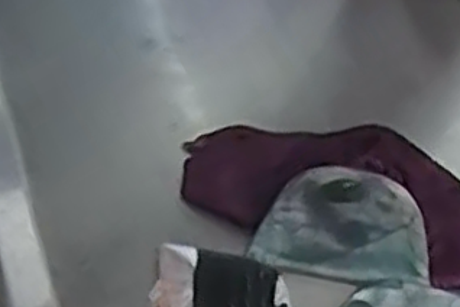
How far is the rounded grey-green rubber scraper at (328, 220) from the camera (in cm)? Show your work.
Opposite edges: (250, 241), (430, 276)
Physical size ~ 9.0 cm
Size in the image = sqrt((430 - 250)**2 + (276 - 241)**2) = 183 px
Focal length ~ 890 px
Depth = focal length * physical size / size in the image = 890 * 9.0 / 183 = 43.8 cm
